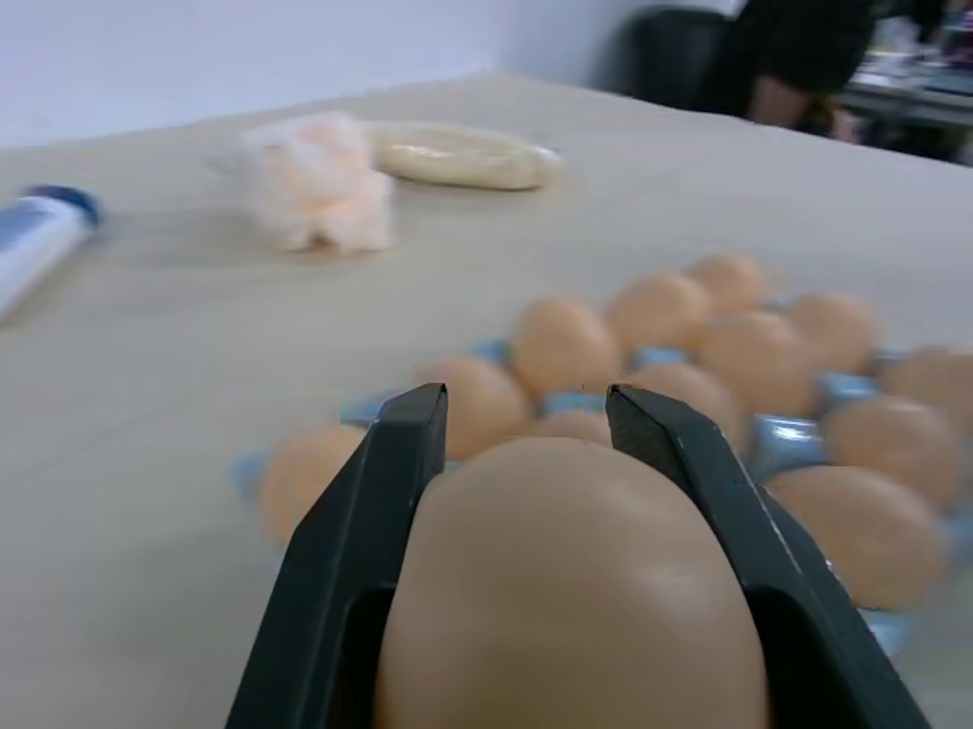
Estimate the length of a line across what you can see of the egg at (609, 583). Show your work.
Actual size: about 3.4 cm
Edges: (399, 583), (738, 583)
Apparent size = 738 - 399 = 339 px
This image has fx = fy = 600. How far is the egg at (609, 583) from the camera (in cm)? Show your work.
Distance from the camera = focal length * actual size / apparent size = 600 * 3.4 / 339 = 6.0 cm
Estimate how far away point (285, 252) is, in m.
0.346
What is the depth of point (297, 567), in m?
0.061
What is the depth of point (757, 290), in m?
0.237
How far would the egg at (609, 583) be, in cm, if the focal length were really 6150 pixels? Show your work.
Distance from the camera = focal length * actual size / apparent size = 6150 * 3.4 / 339 = 61.7 cm
